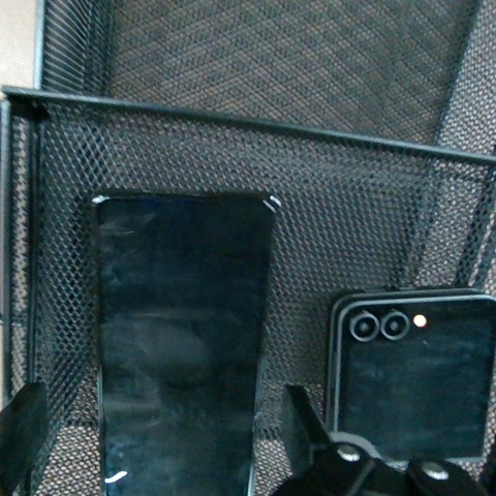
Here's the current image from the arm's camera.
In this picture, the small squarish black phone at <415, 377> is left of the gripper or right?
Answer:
right
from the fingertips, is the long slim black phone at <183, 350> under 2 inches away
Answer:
yes
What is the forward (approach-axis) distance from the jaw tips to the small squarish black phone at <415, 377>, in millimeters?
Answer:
13 millimeters
